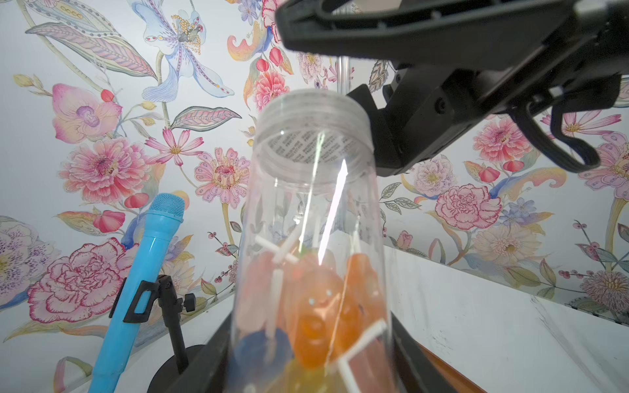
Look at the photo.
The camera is 38.4 cm above the table.
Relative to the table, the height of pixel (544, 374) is 0.0 cm.
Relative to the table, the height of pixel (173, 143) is 36.7 cm.
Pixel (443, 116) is 38.5 cm above the table.
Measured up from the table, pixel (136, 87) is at 47.0 cm.
